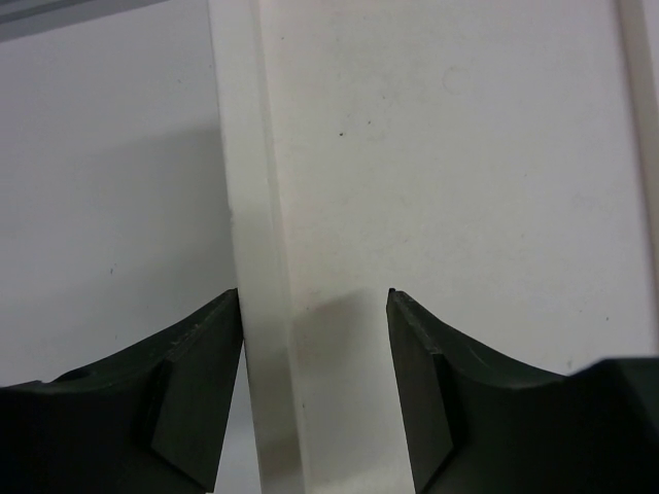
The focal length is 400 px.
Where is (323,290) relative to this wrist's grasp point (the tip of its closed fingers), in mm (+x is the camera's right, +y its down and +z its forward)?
(3, 0, 21)

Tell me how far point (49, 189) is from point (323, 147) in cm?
36.0

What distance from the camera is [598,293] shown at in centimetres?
18.1

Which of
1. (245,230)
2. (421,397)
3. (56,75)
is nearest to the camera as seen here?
(421,397)

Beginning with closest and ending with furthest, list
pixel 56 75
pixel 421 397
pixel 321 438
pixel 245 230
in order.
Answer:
pixel 421 397, pixel 245 230, pixel 321 438, pixel 56 75

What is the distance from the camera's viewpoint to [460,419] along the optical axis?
0.07m

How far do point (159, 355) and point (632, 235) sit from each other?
20.2 centimetres

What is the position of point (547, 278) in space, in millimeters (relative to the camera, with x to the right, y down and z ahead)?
(95, 14, 178)

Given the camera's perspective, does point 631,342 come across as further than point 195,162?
No

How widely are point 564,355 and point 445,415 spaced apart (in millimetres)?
137

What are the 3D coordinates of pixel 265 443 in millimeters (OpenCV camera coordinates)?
(-23, 66, 134)

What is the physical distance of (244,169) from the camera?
136 millimetres

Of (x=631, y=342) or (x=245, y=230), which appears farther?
(x=631, y=342)

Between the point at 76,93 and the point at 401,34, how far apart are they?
1.213ft

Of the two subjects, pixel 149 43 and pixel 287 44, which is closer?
pixel 287 44

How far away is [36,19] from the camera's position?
40.1 centimetres

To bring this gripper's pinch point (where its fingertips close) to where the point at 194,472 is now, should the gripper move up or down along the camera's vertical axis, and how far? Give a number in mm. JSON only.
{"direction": "down", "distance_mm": 35}

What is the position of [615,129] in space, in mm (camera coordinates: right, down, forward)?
(129, -54, 182)

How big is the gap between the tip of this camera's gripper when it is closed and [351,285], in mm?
27

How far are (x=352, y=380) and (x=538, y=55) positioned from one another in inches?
6.52

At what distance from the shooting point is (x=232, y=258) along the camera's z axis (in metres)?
0.41

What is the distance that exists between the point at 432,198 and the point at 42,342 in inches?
16.43

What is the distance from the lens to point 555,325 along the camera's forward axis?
0.587 feet

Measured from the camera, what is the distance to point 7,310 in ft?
1.30

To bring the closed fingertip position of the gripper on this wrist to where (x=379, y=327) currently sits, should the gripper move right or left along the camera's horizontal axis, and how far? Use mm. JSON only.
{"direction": "right", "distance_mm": 27}

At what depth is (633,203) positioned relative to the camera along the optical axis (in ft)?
0.60

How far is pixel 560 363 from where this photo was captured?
18.0 centimetres
